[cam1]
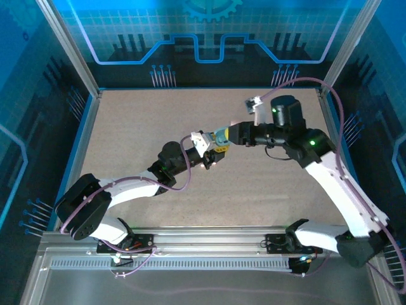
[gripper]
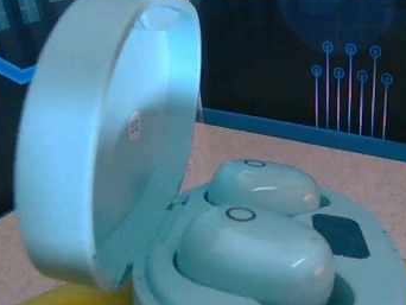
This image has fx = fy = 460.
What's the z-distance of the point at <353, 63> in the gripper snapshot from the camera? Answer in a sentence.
From the lens, the point at <353, 63> in the gripper snapshot is about 643 mm away.

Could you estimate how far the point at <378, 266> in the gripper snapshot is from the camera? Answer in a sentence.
Relative to the camera, the point at <378, 266> in the gripper snapshot sits at a depth of 61 mm.

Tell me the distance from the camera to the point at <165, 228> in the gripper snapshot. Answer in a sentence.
Measured from the camera, the point at <165, 228> in the gripper snapshot is 69 mm away.

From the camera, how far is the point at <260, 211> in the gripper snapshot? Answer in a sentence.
The point at <260, 211> in the gripper snapshot is at a depth of 62 mm.

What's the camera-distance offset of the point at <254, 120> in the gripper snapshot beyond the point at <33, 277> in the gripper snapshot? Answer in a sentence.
The difference in camera distance, the point at <254, 120> in the gripper snapshot minus the point at <33, 277> in the gripper snapshot, is 289 mm.

